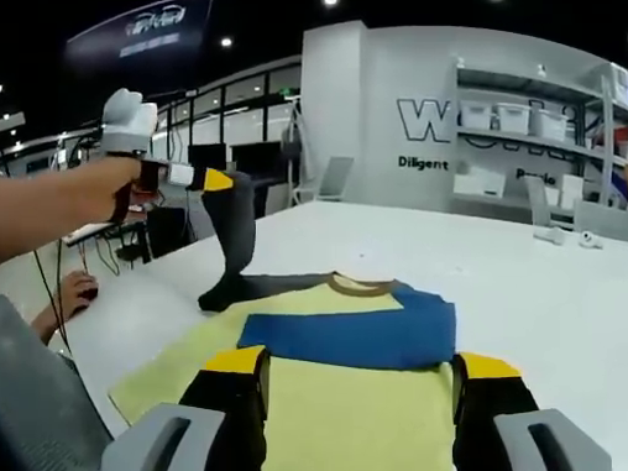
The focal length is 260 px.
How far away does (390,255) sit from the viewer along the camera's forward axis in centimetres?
61.0

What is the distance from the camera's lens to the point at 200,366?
27.7 centimetres

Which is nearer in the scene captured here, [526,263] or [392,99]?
[526,263]

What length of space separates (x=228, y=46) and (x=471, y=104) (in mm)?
2838

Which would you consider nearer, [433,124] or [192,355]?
[192,355]

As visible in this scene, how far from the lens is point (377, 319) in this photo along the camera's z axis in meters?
0.361

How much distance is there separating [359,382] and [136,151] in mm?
351

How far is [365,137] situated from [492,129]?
4.403 ft

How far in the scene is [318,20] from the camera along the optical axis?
2519 millimetres

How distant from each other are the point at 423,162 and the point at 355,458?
107.03 inches

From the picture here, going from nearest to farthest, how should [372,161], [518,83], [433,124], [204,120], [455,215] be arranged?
1. [455,215]
2. [518,83]
3. [433,124]
4. [372,161]
5. [204,120]

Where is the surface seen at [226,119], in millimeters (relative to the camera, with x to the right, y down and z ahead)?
(-1599, -2033, 4159)

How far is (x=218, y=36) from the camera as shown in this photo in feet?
9.595

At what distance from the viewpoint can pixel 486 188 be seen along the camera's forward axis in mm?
1857

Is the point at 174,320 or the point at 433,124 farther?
the point at 433,124

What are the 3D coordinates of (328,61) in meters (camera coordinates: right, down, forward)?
(0.093, -1.893, 2.398)

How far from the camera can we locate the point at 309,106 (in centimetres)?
263.3

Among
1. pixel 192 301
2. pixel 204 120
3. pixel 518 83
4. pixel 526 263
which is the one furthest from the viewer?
pixel 204 120

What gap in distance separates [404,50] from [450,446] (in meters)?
3.123

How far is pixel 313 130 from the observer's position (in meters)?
2.676

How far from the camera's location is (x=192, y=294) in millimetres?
450

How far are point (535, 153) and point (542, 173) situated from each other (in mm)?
215

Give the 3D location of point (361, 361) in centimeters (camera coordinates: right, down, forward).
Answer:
(5.3, 15.0, 28.3)
